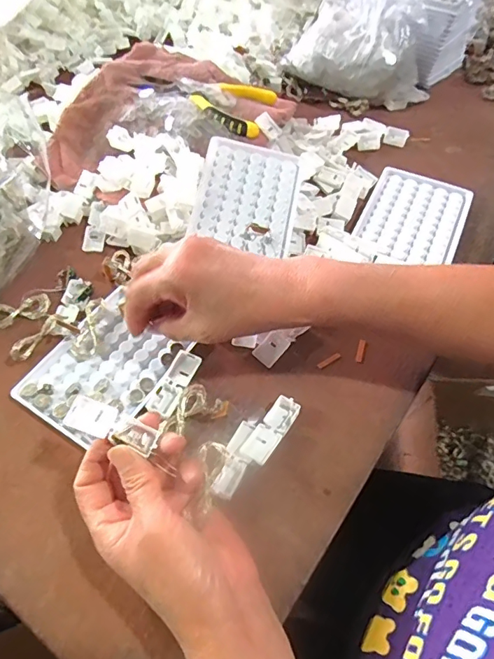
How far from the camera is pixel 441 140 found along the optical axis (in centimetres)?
55.5

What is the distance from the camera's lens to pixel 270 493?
1.056 feet

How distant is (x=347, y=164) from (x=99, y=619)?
1.554 feet

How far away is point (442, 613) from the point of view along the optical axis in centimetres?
24.5

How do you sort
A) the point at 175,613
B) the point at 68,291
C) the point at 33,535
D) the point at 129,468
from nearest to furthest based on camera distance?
the point at 175,613 < the point at 129,468 < the point at 33,535 < the point at 68,291

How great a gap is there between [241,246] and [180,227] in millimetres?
62

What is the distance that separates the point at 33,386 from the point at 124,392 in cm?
7.0

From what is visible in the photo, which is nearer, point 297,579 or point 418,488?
point 297,579

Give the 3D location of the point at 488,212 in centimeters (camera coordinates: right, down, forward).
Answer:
(24.9, -12.1, 48.5)

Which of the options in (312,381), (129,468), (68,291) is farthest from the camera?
(68,291)

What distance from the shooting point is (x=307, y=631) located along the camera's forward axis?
1.559 ft

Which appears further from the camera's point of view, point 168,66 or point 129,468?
point 168,66

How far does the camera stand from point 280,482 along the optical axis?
326mm

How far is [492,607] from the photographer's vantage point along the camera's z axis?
224 millimetres

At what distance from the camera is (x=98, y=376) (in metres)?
0.374

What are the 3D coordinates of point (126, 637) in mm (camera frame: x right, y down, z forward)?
(-72, 184, 280)

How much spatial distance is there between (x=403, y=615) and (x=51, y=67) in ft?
2.408

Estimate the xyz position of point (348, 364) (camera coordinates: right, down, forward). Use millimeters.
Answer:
(83, 28, 384)

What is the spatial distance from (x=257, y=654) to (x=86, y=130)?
19.45 inches

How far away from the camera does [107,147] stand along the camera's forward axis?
49.5cm

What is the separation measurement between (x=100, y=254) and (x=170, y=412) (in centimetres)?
19.2

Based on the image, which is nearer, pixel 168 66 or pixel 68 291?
pixel 68 291

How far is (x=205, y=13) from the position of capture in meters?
0.715
